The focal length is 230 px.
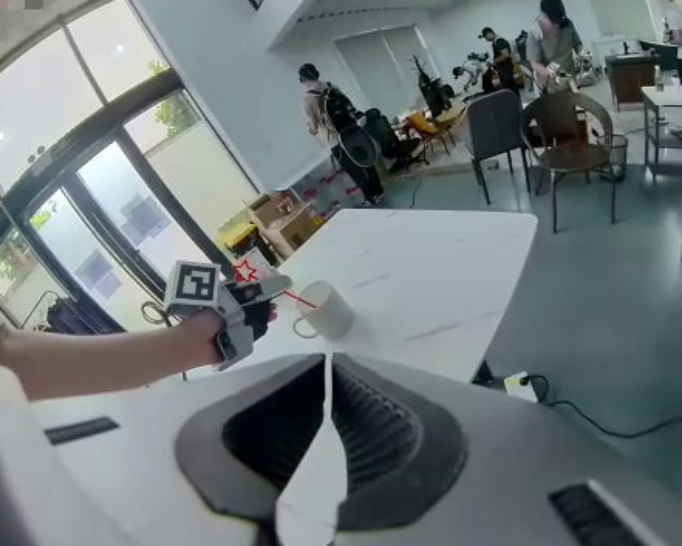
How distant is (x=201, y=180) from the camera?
98.70 inches

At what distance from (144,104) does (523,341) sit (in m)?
3.98

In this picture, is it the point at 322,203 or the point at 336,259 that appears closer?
the point at 336,259

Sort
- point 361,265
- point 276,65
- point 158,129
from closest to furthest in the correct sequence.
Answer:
point 361,265 → point 158,129 → point 276,65

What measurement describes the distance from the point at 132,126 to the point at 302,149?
2.21 m

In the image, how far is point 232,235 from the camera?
2728 mm

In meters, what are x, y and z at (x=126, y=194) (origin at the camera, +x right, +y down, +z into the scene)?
(-2.494, -0.842, 2.015)

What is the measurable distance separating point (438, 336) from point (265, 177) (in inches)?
113.01

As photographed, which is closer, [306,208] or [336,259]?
[336,259]

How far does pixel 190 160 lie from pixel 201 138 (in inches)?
12.51

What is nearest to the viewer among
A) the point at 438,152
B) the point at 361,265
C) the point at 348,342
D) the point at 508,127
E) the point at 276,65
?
the point at 348,342

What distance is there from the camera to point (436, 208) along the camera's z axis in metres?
2.04

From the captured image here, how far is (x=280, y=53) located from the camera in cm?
232.7

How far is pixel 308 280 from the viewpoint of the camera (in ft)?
2.23

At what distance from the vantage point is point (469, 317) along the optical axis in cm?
35.2

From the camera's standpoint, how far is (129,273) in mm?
2207

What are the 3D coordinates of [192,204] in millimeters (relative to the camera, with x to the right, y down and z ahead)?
(-1840, -806, 2510)

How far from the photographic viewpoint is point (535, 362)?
83.8cm

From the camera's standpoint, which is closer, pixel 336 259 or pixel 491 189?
pixel 336 259

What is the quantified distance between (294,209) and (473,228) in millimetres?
2206

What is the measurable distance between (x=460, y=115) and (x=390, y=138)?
1.33 meters

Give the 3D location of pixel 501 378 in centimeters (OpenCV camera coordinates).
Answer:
(69.2, 47.0, 88.2)

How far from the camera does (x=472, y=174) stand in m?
2.14
